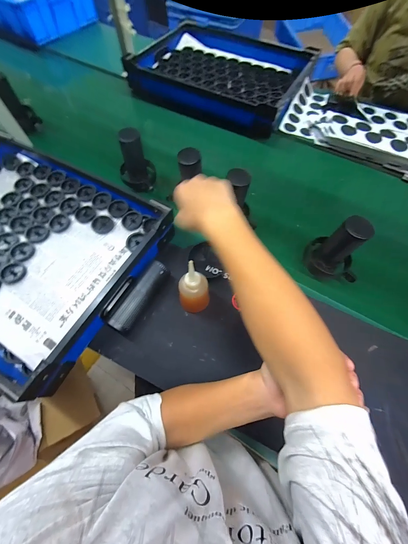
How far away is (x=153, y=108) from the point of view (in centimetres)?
103.0

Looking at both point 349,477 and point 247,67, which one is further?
point 247,67

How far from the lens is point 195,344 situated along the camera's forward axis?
0.49 m

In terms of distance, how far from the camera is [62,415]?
82.4cm

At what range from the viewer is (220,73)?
3.174 feet

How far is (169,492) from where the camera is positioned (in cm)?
22.1

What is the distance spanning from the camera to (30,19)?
109.4 centimetres

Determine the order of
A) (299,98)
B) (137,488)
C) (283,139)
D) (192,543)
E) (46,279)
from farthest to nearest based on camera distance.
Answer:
(299,98), (283,139), (46,279), (137,488), (192,543)

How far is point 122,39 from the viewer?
87.8 cm

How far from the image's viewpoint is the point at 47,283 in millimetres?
528

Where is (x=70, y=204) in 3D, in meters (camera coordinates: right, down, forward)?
(-0.360, -0.183, 0.629)

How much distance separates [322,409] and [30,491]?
26.2 cm

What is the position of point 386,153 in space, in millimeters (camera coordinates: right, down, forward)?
(569, -369, 726)

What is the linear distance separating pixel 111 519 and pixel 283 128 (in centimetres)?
101.3

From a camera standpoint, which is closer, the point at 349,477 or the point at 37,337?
the point at 349,477

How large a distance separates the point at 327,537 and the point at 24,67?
7.152ft

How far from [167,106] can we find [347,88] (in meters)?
0.70

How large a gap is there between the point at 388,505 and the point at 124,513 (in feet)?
0.69

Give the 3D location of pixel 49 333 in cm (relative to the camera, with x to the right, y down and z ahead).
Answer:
(-31.9, 12.8, 48.0)

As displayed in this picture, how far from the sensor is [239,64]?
100.0cm

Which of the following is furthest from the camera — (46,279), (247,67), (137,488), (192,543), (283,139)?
(247,67)

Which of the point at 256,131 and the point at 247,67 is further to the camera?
the point at 247,67

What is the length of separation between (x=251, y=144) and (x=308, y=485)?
0.92 meters
